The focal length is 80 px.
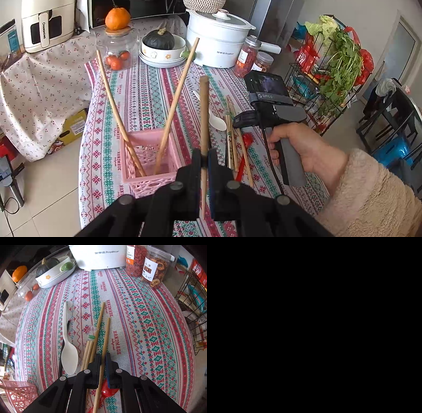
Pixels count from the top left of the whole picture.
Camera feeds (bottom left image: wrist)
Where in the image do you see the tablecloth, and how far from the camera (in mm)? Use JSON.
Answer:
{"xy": [142, 322], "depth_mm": 134}

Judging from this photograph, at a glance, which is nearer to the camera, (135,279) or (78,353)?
(78,353)

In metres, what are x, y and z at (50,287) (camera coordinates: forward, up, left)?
(0.212, 0.188, 0.207)

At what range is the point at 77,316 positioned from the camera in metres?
0.152

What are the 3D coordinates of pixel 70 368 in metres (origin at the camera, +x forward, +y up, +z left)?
(0.113, -0.053, 0.055)

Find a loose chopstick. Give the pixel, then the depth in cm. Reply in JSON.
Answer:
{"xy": [105, 338], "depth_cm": 13.1}

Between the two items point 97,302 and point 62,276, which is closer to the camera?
point 97,302

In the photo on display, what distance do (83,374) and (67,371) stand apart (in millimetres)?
61

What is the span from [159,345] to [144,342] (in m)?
0.032

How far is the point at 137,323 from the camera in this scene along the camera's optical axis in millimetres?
134

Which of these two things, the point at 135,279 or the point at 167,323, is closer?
the point at 167,323

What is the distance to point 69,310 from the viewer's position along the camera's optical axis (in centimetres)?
16.1

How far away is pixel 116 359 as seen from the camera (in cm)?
12.1

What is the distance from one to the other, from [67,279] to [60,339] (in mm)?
217

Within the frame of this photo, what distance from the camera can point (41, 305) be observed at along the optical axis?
183 millimetres

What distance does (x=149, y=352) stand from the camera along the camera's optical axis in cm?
11.7

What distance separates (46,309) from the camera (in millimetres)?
174

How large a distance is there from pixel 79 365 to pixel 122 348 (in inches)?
3.02

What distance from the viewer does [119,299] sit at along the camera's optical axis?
153 millimetres
